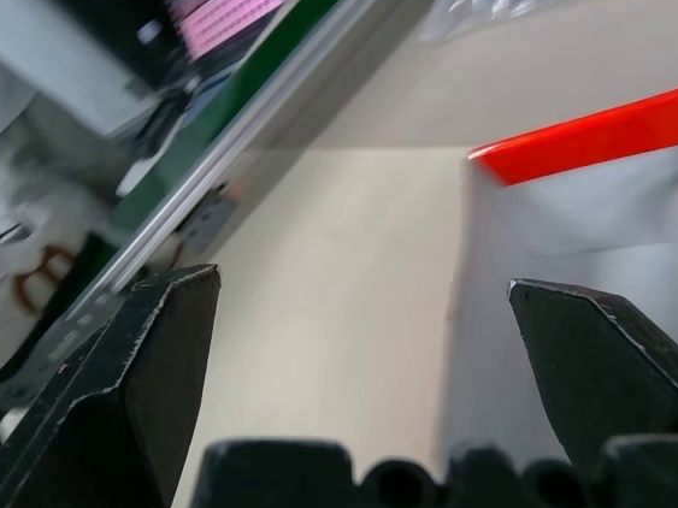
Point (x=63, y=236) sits 407 millimetres from the camera.
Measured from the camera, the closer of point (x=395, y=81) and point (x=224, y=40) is point (x=395, y=81).
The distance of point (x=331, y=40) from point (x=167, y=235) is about 211 millimetres.
